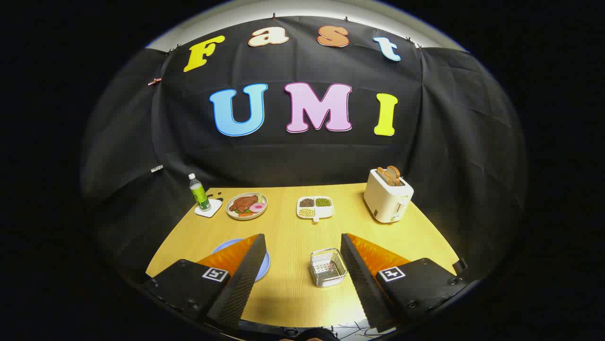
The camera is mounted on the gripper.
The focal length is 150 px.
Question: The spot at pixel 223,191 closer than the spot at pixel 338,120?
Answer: no

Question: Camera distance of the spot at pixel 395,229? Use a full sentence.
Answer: The spot at pixel 395,229 appears at a camera distance of 48.5 centimetres.

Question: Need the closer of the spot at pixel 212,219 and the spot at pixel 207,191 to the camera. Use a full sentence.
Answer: Of the spot at pixel 212,219 and the spot at pixel 207,191, the one in front from the camera's view is the spot at pixel 212,219.

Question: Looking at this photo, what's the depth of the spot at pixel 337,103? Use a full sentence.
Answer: The spot at pixel 337,103 lies at roughly 69.8 centimetres from the camera.

